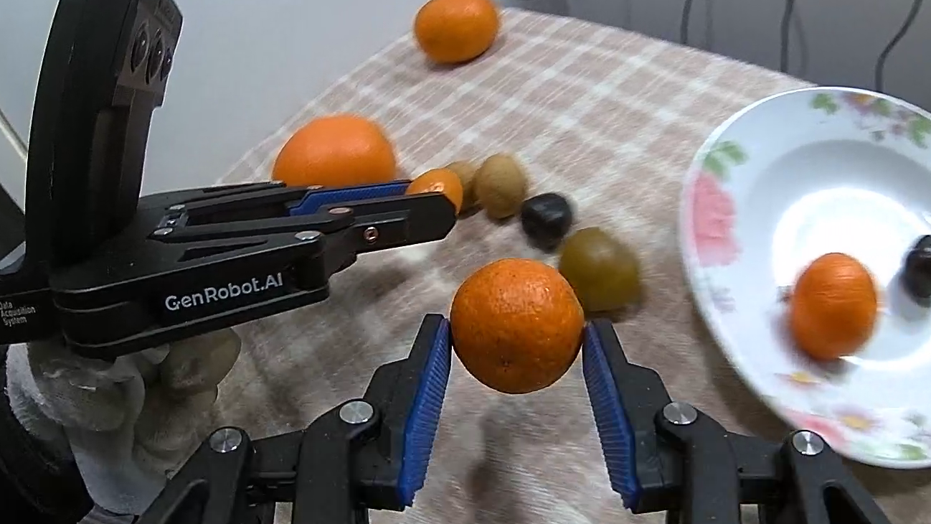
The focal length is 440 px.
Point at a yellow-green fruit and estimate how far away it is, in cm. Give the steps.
Pixel: (499, 183)
Endpoints: (481, 206), (521, 166)
Size in pixels = √((521 - 481)² + (206 - 166)²) = 57 px
Real size ≈ 2.7 cm
Distance from the camera = focal length × real size / size in pixels = 440 × 2.7 / 57 = 20.8 cm
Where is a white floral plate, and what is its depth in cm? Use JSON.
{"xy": [810, 174], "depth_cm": 17.3}
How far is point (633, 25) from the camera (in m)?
0.519
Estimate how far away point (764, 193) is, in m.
0.171
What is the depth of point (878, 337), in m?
0.123
